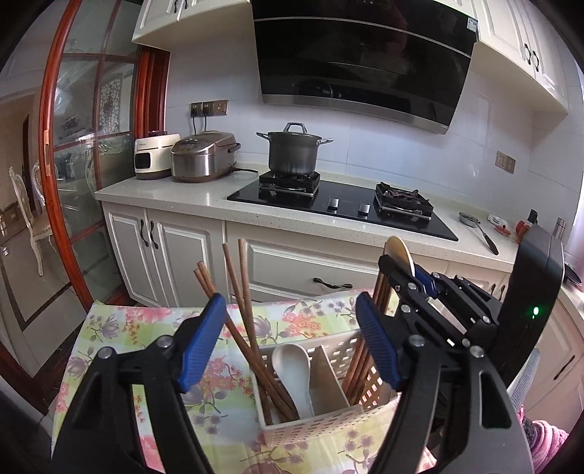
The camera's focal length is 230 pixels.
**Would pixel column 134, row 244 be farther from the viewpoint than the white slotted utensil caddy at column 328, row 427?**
Yep

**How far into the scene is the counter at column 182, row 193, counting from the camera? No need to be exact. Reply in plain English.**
78 cm or so.

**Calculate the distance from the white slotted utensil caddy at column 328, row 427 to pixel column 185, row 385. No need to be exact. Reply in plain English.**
Estimated: 20 cm.

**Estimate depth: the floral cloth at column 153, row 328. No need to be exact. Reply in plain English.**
Maybe 34 cm.

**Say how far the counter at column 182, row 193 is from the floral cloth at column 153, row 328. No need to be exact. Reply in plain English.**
Approximately 57 cm.

